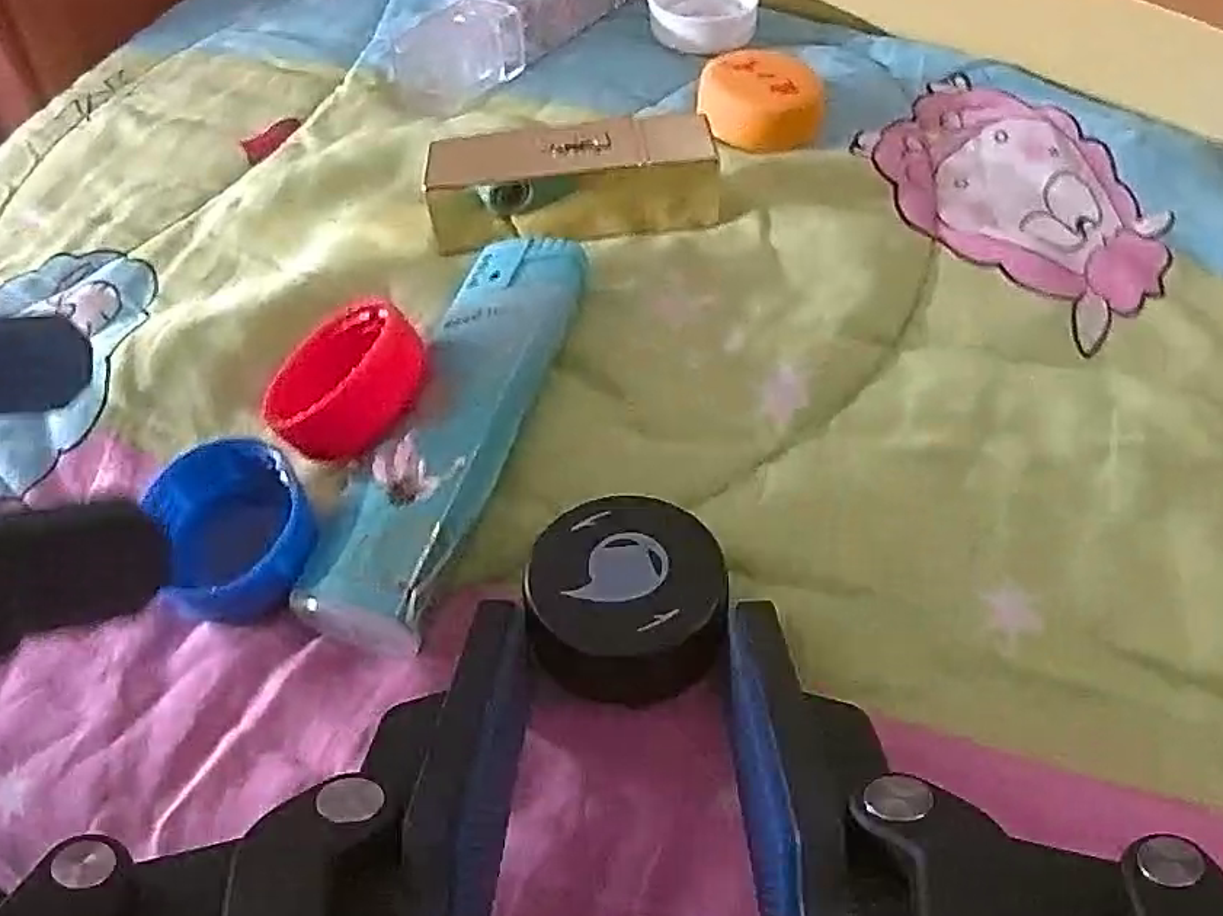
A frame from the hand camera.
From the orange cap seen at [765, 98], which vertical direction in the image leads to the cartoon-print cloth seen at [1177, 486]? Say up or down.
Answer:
down
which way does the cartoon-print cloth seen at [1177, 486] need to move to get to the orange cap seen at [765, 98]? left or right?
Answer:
left
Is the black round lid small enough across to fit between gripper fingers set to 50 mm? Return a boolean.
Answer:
True
